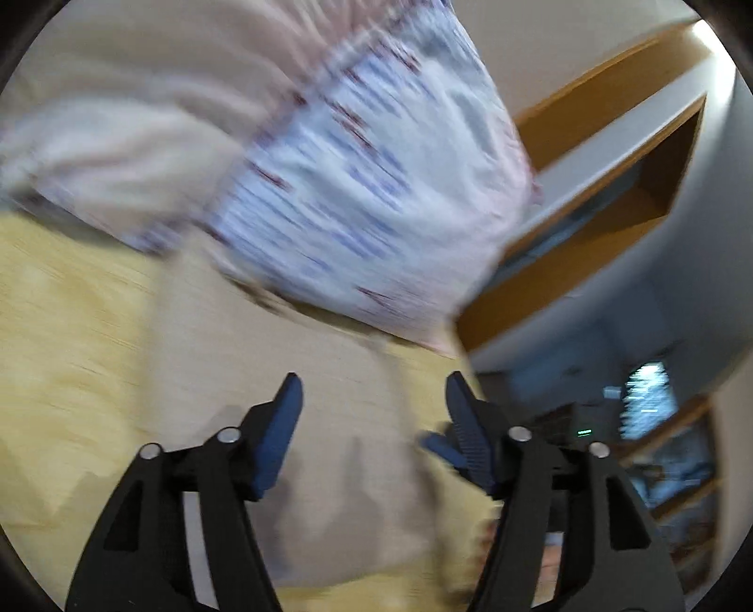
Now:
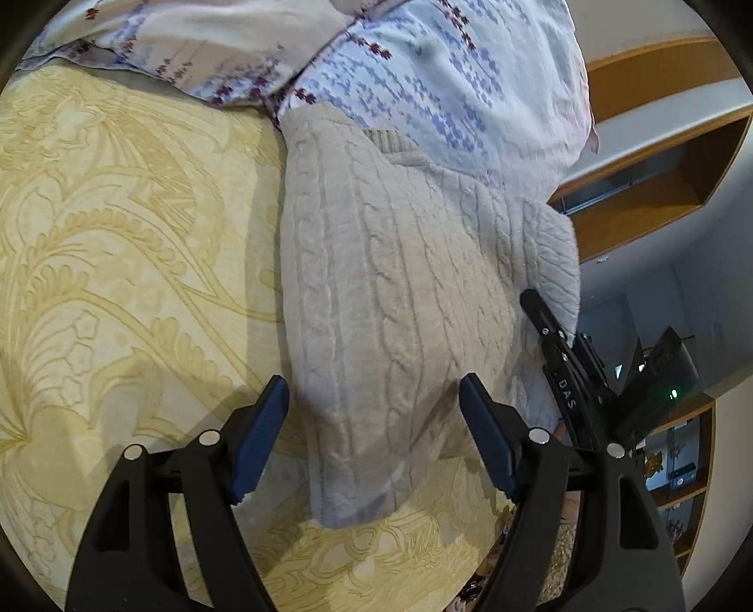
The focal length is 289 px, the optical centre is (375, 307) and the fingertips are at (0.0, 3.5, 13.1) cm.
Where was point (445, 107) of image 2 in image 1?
[352, 224]
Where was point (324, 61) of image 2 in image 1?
[234, 200]
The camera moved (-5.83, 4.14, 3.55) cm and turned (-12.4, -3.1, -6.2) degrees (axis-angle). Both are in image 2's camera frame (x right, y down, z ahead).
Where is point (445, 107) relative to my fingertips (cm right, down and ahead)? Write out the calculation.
Same point in image 1: (352, 224)
Lens distortion: too large to triangulate
Estimated depth: about 20.1 cm
Right of the camera: about 6.1 cm
Down from the camera: about -17.3 cm
From the fingertips = (right, down, depth) - fingertips = (6.1, -17.3, 20.1) - (0.0, 3.5, 13.1) = (6.1, -20.8, 7.0) cm
Would the fingertips close on that exact spot? no
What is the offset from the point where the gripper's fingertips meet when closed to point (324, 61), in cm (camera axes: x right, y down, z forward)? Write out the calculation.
Same point in image 1: (234, 200)
Lens distortion: too large to triangulate
Estimated depth: about 16.2 cm
Right of the camera: about -4.0 cm
Down from the camera: about -19.3 cm
From the fingertips = (right, down, depth) - fingertips = (-4.0, -19.3, 16.2) - (0.0, 3.5, 13.1) = (-4.0, -22.8, 3.1) cm
Would the fingertips close on that exact spot? no
